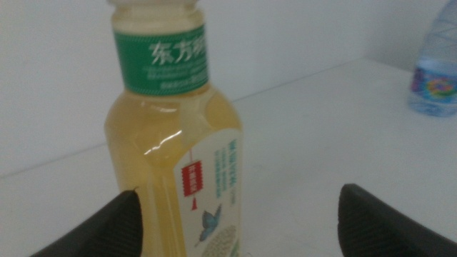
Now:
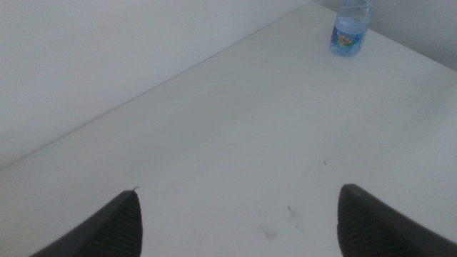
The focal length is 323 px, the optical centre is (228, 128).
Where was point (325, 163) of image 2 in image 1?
out of view
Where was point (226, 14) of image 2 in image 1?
[248, 37]
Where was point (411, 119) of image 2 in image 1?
out of view
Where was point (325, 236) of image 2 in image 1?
out of view
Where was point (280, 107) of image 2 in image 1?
[339, 180]
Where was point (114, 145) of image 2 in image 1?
[6, 222]
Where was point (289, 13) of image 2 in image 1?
[334, 64]
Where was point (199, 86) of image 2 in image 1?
hidden
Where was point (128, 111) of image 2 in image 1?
[62, 165]
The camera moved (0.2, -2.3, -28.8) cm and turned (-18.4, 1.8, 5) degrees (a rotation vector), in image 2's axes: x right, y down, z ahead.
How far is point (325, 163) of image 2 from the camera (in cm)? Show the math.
In image 1: out of view, so can't triangulate
Estimated depth ~ 53.1 cm
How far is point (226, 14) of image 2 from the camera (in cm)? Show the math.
In image 1: (248, 37)
Lens distortion: small
Corrected for the turn = (248, 37) rotated by (18.4, -1.8, -5) degrees = (226, -92)
Parallax in y = -92 - 14 = -106 px
Pixels from centre = -92 - 128 = -220 px
Depth = (focal length * move down - pixels from centre * move ahead) / parallax = (323 * (-2.3) - (-220) * (-28.8)) / (-106) = (-742.9 - 6336) / (-106) = -7078.9 / (-106) = 66.8 cm
